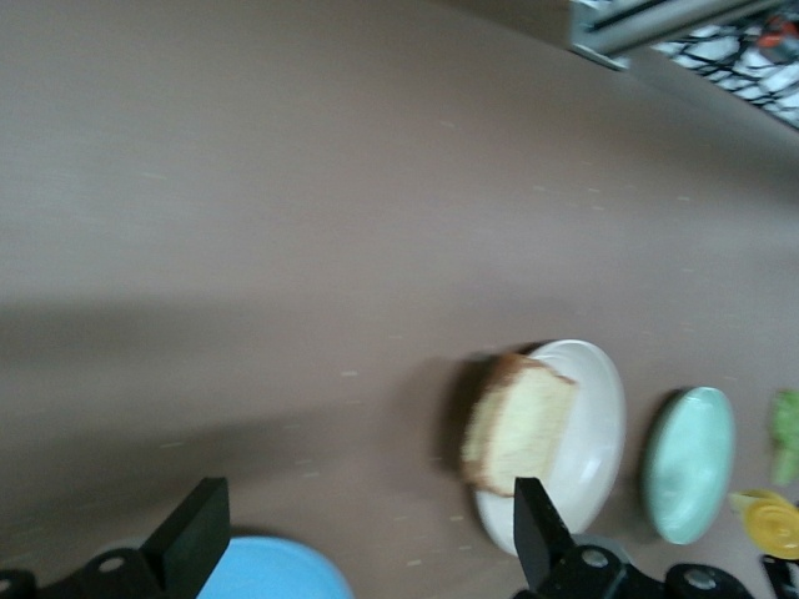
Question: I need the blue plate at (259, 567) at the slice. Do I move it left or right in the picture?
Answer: right

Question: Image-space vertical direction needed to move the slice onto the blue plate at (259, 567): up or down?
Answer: down

